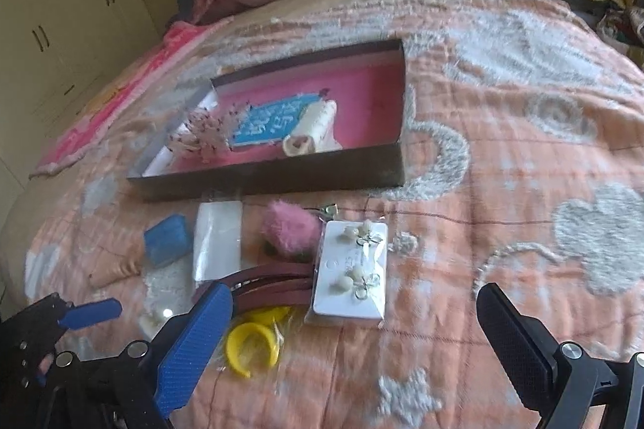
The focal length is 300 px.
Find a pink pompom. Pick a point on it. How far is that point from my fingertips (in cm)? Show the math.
Where the fingertips would meet: pixel (357, 284), depth: about 12.9 cm
Pink pompom: pixel (290, 230), depth: about 19.2 cm
Ahead = object depth - fingertip depth = 19.2 - 12.9 = 6.3 cm
Right of the fingertips: about -4.2 cm
Down from the fingertips: about -1.8 cm
Total distance = sqrt(ahead^2 + right^2 + down^2) = sqrt(6.3^2 + (-4.2)^2 + (-1.8)^2) = 7.8 cm
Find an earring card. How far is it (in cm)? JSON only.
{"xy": [355, 273], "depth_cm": 17.3}
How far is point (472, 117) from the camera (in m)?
0.256
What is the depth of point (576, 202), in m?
0.178
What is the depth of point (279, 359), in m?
0.164
